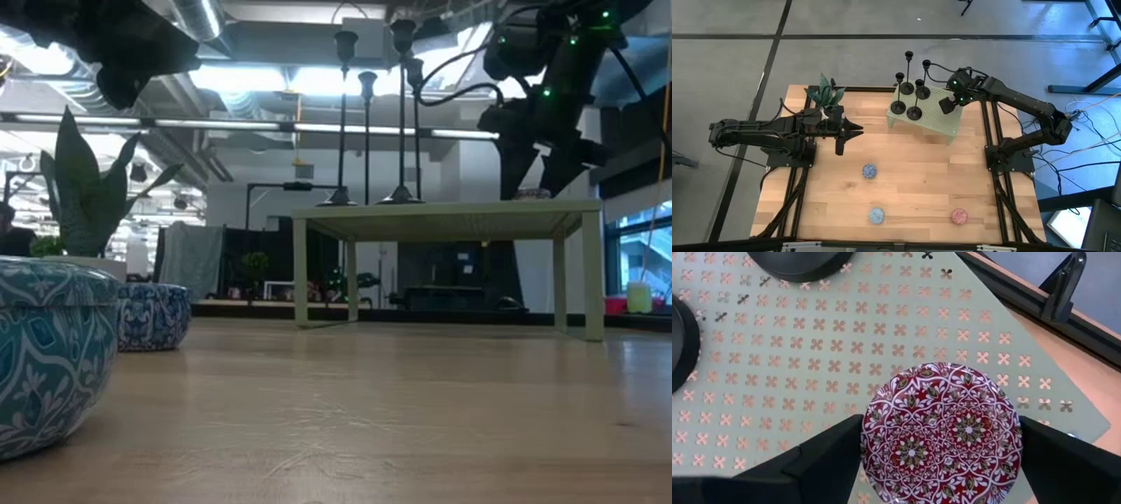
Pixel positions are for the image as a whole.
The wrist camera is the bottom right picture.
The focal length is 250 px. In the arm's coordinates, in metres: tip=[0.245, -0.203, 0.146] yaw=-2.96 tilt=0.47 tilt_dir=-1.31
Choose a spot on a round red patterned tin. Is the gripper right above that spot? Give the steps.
Round red patterned tin: at (940, 438)
Where the gripper would land: (942, 425)
Gap right in the image: about -0.002 m
Gap up in the image: about -0.003 m
Image right, in the arm's axes = (cos(yaw), sin(yaw)) = (cos(-2.96), sin(-2.96)) = (-0.984, -0.181)
Image up, in the arm's axes = (-sin(yaw), cos(yaw)) = (0.181, -0.984)
Move = gap right * image right + gap up * image up = -0.002 * (-0.984, -0.181) + (-0.003) * (0.181, -0.984) = (0.001, 0.003) m
Goal = tip + move = (0.245, -0.203) + (0.001, 0.003) = (0.246, -0.200) m
Distance to move = sqrt(0.001^2 + 0.003^2) = 0.003 m
Lined up (within 0.02 m)? 0.003 < 0.02, so yes
